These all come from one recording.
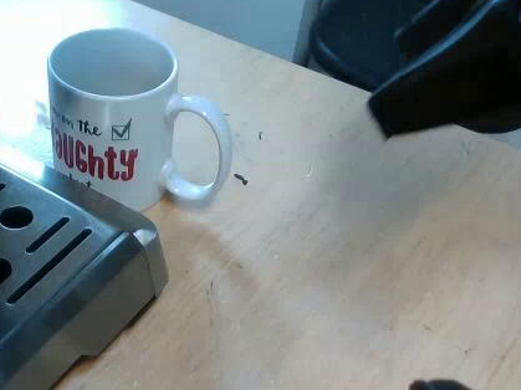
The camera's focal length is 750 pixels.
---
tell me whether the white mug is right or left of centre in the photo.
left
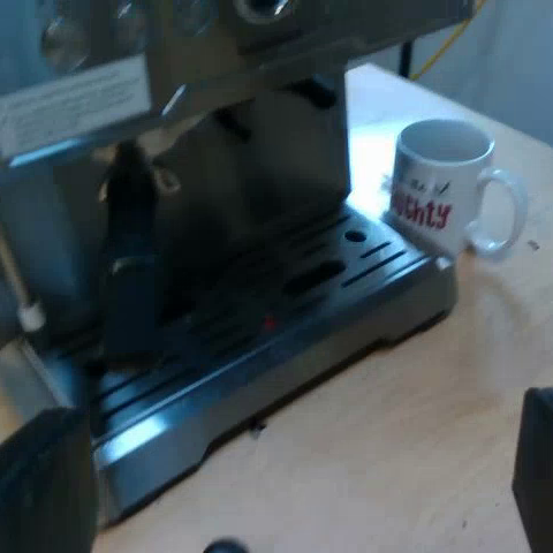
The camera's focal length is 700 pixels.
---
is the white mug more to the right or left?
right
